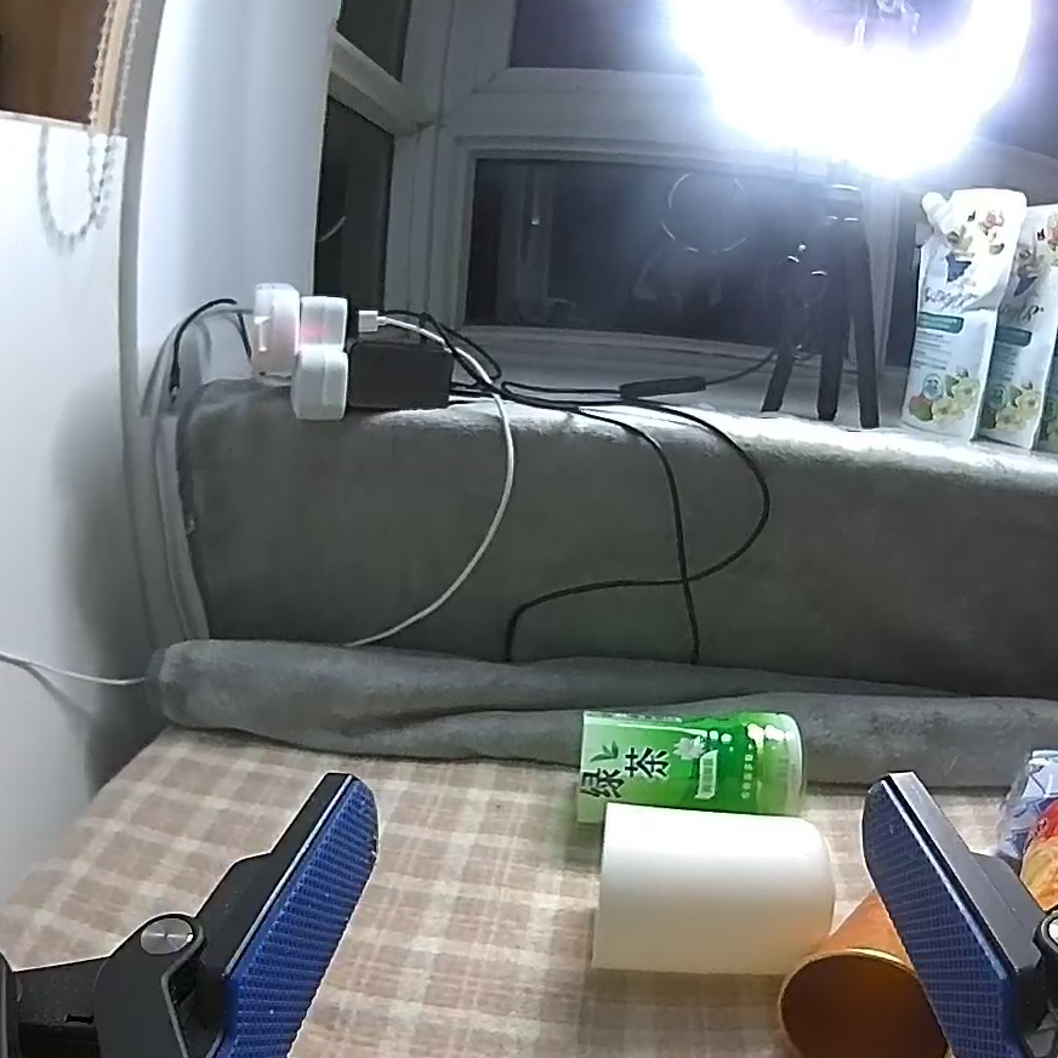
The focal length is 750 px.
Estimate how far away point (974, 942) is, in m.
0.07
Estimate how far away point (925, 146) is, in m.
0.43
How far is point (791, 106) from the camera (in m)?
0.43
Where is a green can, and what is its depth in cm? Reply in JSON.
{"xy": [711, 758], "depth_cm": 36.4}
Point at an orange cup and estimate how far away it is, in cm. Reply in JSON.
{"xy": [853, 1010], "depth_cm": 26.3}
